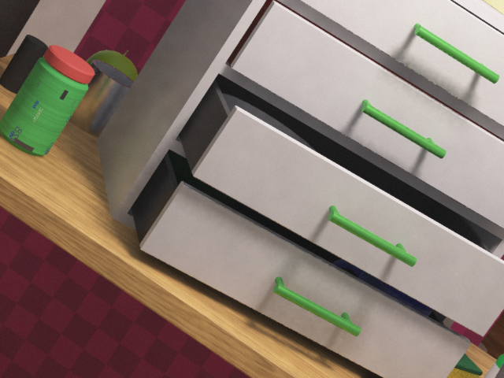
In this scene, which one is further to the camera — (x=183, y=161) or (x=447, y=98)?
(x=183, y=161)

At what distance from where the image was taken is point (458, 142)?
1.655 meters

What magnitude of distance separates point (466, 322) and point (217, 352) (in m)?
0.290

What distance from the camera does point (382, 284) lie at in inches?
65.29

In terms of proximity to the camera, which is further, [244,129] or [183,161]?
[183,161]

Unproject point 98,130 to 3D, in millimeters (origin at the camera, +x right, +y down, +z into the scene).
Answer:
(-195, -75, 1874)

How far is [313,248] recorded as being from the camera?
73.53 inches

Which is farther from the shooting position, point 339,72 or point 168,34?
point 168,34

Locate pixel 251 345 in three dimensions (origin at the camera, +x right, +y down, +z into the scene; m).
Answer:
(0.000, 0.163, 1.538)

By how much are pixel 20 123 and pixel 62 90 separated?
6.1 cm

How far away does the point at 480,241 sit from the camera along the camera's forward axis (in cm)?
173.7

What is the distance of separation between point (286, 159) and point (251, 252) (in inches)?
4.49

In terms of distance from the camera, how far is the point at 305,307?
1.567 metres

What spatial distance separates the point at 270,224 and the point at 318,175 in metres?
0.315

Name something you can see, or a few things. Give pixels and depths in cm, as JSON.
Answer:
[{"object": "cylinder", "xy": [22, 63], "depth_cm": 181.9}]

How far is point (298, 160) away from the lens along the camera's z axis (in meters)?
1.529

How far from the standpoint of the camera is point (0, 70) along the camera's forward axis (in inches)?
74.21

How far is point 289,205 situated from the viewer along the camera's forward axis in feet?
5.075
